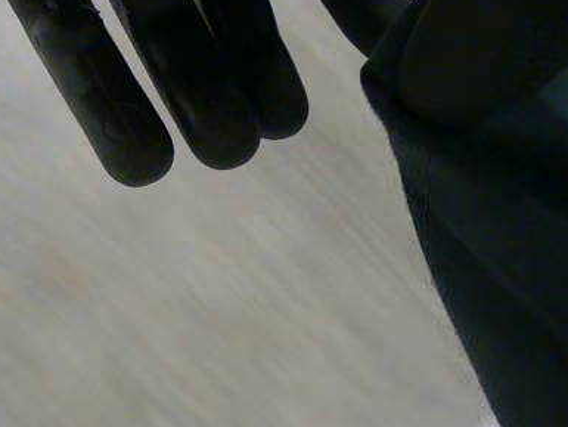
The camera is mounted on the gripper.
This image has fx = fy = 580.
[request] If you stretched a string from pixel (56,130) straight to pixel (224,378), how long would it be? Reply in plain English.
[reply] That's roughly 289 mm.
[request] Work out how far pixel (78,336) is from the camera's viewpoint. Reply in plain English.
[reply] Approximately 545 mm.
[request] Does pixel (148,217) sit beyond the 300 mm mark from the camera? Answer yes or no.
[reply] Yes.
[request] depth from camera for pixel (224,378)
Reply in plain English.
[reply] It's 560 mm away.
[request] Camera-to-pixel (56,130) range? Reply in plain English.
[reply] 560 mm, roughly.
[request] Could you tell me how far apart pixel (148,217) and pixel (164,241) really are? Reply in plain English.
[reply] I get 28 mm.
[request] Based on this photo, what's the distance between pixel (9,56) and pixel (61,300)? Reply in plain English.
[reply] About 243 mm, straight-line.
